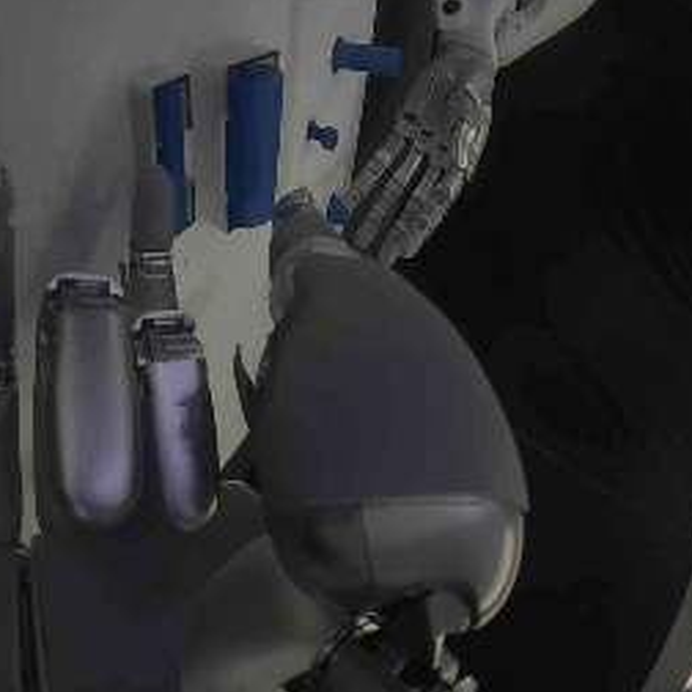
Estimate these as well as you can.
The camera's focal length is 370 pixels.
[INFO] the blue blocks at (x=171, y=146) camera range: 14.2 cm
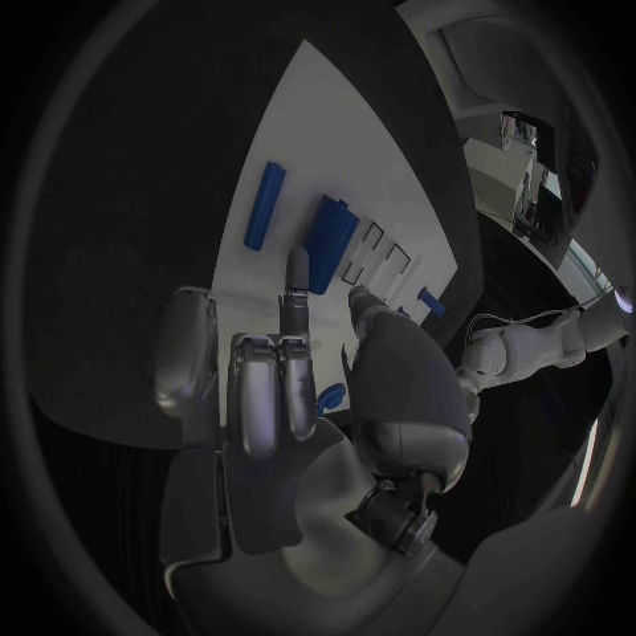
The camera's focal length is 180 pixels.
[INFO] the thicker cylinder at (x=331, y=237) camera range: 12.4 cm
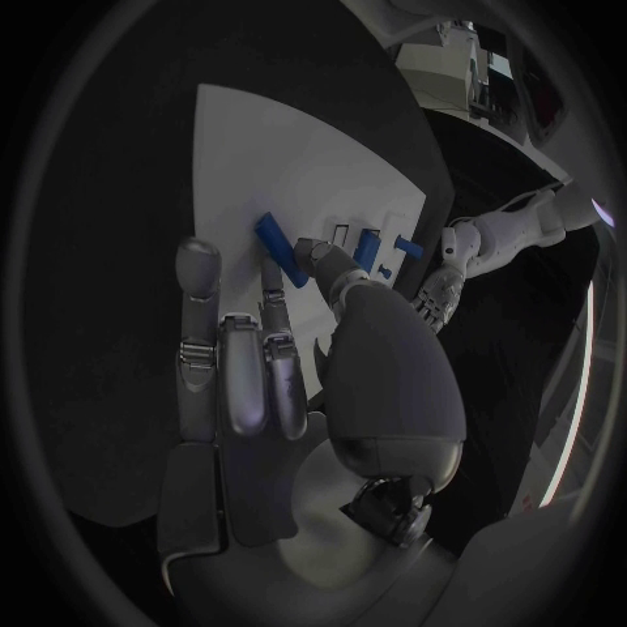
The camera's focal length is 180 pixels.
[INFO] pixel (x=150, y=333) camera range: 10.0 cm
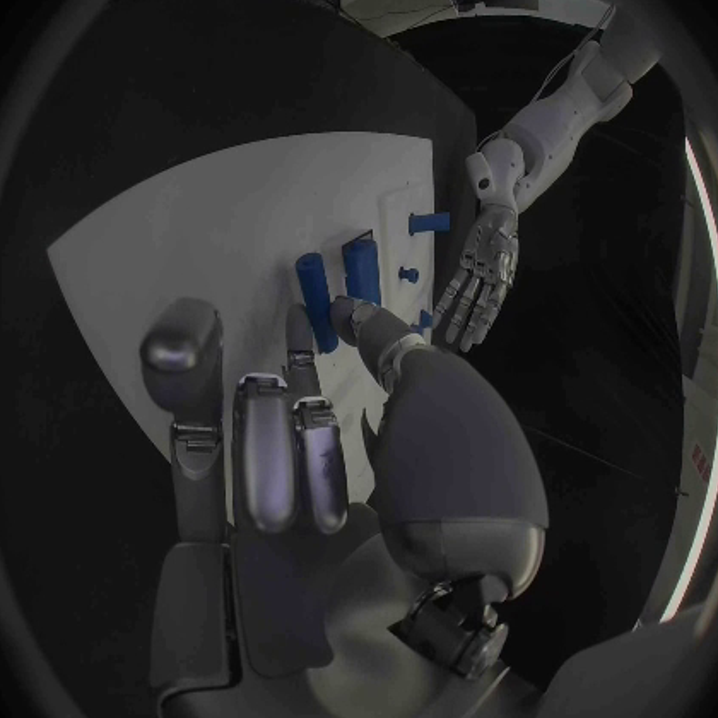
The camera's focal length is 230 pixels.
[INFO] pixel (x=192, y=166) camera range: 8.6 cm
